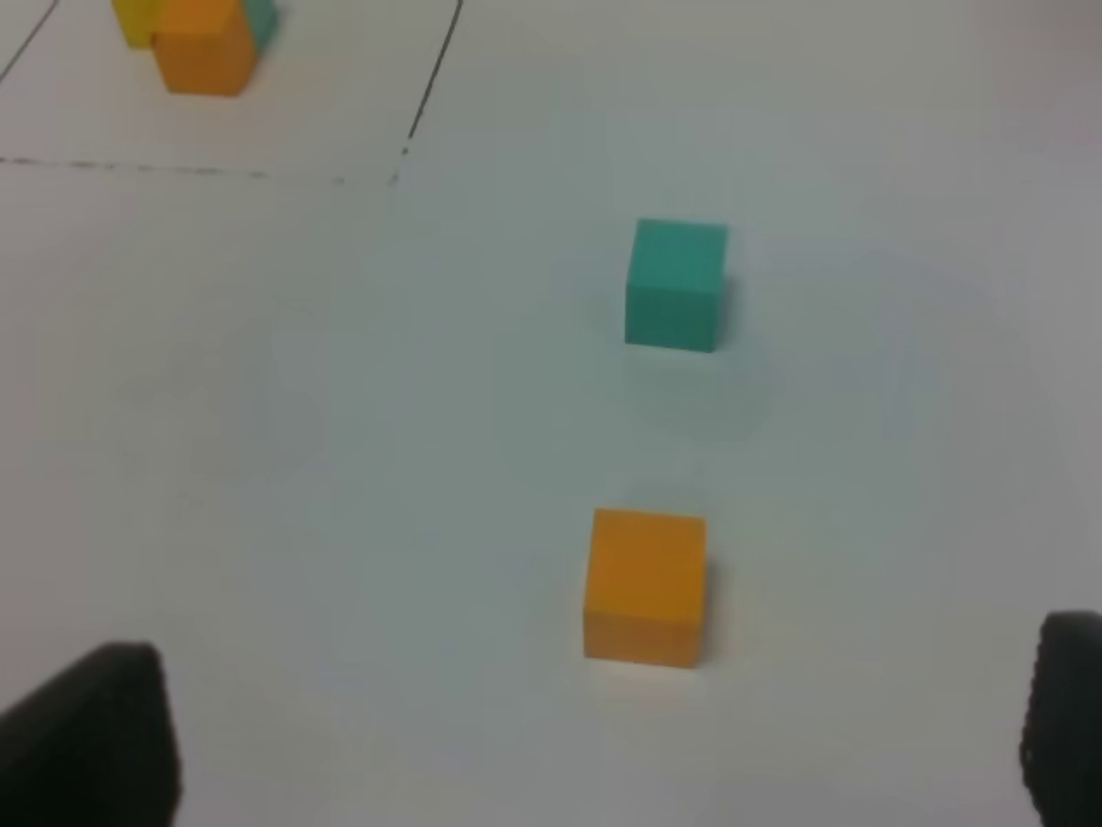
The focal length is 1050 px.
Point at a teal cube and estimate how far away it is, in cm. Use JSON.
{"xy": [675, 285], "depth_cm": 44.1}
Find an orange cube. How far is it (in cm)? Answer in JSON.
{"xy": [646, 588], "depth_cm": 35.6}
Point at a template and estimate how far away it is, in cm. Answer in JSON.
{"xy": [198, 35], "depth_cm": 55.6}
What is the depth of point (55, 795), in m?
0.095
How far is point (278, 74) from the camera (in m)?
0.592
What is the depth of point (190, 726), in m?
0.362
